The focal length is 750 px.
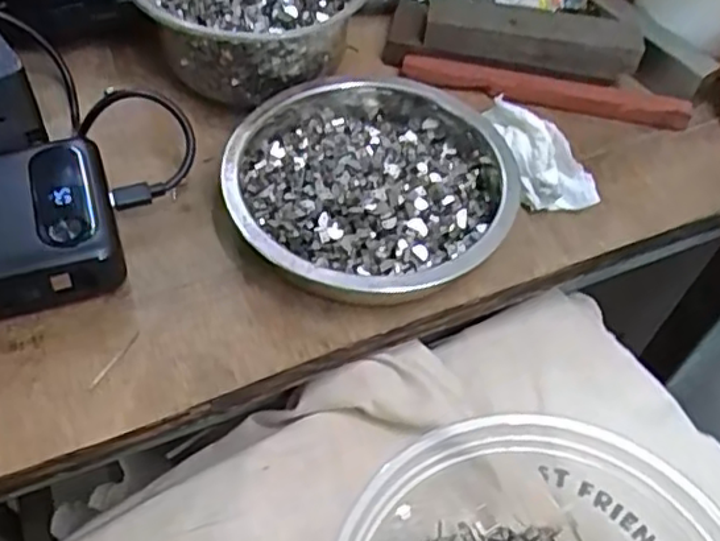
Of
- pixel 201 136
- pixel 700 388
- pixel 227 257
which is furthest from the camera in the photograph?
pixel 700 388

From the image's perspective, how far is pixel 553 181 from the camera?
0.337 m

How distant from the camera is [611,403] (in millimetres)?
325

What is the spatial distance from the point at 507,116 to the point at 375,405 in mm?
150

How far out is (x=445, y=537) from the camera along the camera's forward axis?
274 millimetres

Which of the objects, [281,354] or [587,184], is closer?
[281,354]

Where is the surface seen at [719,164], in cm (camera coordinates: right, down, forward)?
(17.7, -5.2, 36.8)

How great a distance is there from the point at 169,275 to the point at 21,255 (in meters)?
0.057

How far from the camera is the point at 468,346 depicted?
1.121 feet

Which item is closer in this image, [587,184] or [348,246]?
[348,246]

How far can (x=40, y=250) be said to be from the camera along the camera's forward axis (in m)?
0.284

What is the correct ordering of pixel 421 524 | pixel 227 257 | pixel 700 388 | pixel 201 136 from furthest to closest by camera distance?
1. pixel 700 388
2. pixel 201 136
3. pixel 227 257
4. pixel 421 524

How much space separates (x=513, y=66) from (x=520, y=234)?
104 millimetres

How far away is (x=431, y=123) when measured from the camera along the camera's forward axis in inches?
14.29

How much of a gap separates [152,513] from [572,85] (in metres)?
0.286

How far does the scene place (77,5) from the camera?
0.387m

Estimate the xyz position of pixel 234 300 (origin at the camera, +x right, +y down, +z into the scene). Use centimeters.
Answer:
(-5.1, 1.2, 30.5)

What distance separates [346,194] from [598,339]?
14.1 cm

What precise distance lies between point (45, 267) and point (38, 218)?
2.3cm

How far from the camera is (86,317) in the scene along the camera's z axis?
0.974 ft

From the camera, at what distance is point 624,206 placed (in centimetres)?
34.8

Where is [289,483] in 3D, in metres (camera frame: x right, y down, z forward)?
(-0.027, 0.082, 0.290)
